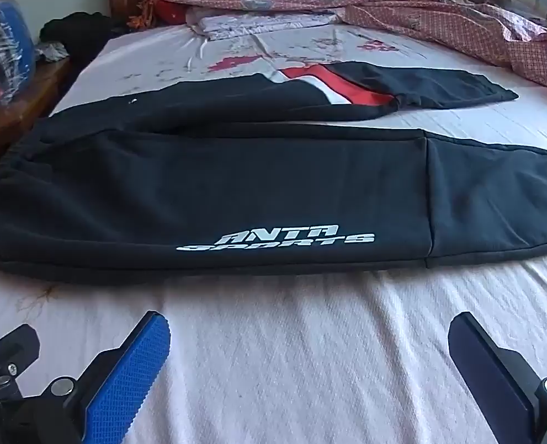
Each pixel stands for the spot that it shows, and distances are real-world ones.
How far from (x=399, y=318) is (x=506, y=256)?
118 mm

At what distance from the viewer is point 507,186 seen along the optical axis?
291mm

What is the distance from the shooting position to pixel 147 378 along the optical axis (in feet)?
0.297

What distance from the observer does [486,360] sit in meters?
0.070

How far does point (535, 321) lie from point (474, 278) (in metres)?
0.064

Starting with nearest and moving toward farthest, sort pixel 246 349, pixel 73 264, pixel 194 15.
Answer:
pixel 246 349 < pixel 73 264 < pixel 194 15

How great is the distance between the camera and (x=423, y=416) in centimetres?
16.6

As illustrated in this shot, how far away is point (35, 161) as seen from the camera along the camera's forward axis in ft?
1.220

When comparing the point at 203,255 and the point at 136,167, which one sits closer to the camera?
the point at 203,255

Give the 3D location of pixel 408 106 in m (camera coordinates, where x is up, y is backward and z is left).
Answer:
(0.171, -0.453, -0.194)

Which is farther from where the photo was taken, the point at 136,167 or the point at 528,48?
the point at 528,48

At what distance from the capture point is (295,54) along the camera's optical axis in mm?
682

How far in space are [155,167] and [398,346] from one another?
0.292m

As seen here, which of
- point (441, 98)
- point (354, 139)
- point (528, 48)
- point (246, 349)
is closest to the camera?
point (246, 349)

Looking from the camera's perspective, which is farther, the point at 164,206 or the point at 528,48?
the point at 528,48

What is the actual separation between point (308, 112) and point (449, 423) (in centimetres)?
36.2

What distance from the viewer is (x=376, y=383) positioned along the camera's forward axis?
18.5 cm

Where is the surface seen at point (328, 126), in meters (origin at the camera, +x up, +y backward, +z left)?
(0.112, -0.386, -0.063)

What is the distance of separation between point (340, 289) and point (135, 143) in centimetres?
28.1

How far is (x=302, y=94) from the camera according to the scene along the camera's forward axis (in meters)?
0.420

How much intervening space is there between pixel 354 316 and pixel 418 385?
65mm

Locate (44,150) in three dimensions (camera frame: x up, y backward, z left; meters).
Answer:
(0.096, -0.386, 0.319)

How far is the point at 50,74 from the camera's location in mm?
1020
